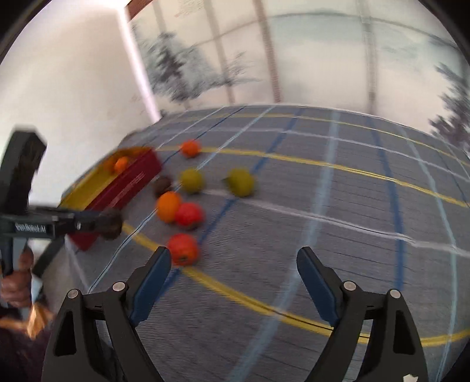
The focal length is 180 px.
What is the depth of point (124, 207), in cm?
27.5
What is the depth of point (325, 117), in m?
0.395
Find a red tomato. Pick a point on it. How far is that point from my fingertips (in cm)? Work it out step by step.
Where the fingertips would meet: pixel (235, 249), depth ≈ 12.9 cm
Red tomato: pixel (183, 249), depth ≈ 16.0 cm
Ahead = object depth - fingertip depth = 16.0 - 12.9 = 3.1 cm
Right of the fingertips ≈ -4.8 cm
Down from the fingertips ≈ 0.9 cm
Straight-line distance = sqrt(ahead^2 + right^2 + down^2) = sqrt(3.1^2 + (-4.8)^2 + 0.9^2) = 5.8 cm
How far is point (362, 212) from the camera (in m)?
0.169
